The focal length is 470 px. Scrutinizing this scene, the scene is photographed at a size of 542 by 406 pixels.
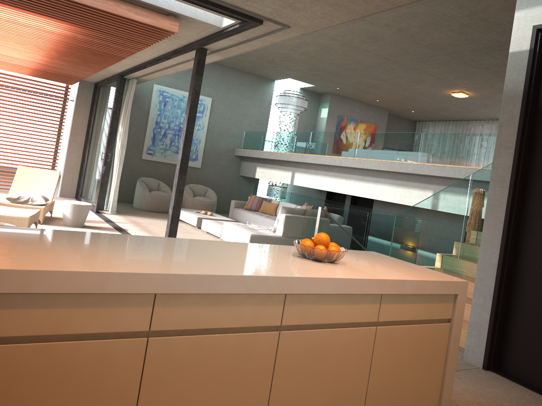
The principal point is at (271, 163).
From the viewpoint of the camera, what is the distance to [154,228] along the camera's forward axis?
8888mm

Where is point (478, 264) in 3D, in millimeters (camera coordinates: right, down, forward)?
(1840, 894, 4143)

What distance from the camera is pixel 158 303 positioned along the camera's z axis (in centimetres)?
181

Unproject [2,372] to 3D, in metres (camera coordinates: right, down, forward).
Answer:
(-0.89, 0.69, 1.55)

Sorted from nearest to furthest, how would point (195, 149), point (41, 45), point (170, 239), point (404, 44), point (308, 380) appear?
point (308, 380), point (170, 239), point (41, 45), point (404, 44), point (195, 149)

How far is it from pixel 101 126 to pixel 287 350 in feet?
30.8

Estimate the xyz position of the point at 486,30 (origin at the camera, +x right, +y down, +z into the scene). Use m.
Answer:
(3.60, -2.22, 7.82)

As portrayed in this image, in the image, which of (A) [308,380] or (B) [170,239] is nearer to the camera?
(A) [308,380]

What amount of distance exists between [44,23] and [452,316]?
565 cm

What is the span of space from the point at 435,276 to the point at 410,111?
1413 cm

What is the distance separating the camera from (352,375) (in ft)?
7.79

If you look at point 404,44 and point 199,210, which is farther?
point 199,210

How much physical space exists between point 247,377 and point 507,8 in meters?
6.76

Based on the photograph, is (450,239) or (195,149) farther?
(195,149)

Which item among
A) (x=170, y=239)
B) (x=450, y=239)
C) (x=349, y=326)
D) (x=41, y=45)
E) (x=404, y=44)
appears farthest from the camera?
(x=404, y=44)

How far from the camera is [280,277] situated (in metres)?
2.08

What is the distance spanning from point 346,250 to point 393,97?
12.3 m

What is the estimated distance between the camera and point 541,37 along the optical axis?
4029mm

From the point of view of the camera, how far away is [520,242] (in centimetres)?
400

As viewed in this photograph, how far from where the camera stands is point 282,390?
215cm

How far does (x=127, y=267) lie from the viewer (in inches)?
70.4

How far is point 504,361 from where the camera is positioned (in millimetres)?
3966

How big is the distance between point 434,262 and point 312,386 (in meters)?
4.07
